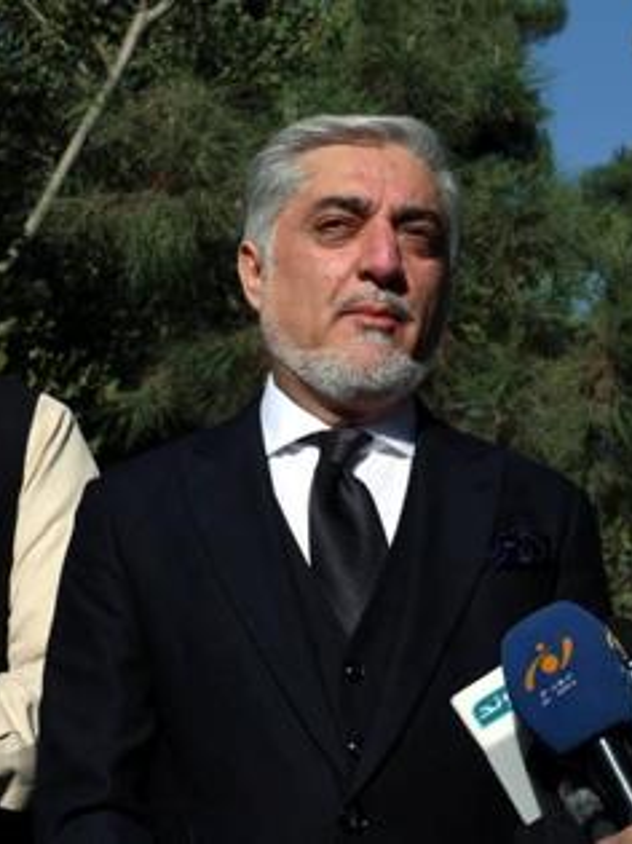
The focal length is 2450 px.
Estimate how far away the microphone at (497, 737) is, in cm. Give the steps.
Opposite edges: (481, 676), (527, 824)
True size parallel to the image plane ≈ 19.2 cm
Size in the image = sqrt((527 - 481)^2 + (824 - 676)^2) = 155 px
Distance = focal length * true size / size in the image = 2450 * 19.2 / 155 = 303.5 cm
